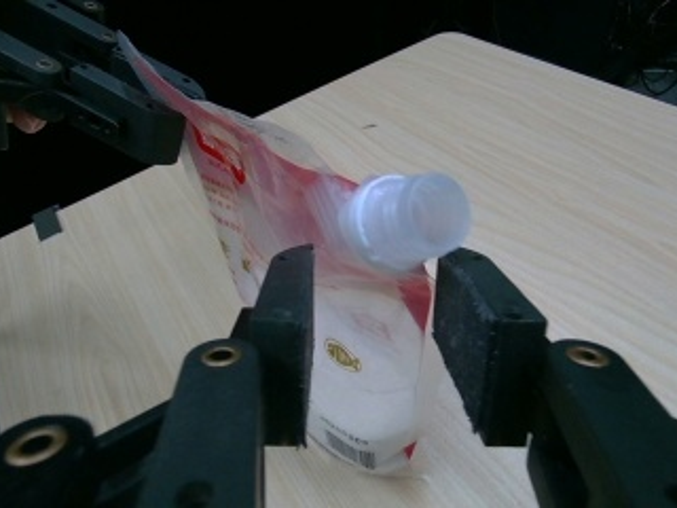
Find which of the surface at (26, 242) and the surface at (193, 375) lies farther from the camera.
surface at (26, 242)
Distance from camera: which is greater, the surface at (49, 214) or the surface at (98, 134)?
surface at (49, 214)
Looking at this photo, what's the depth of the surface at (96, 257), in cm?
38.9
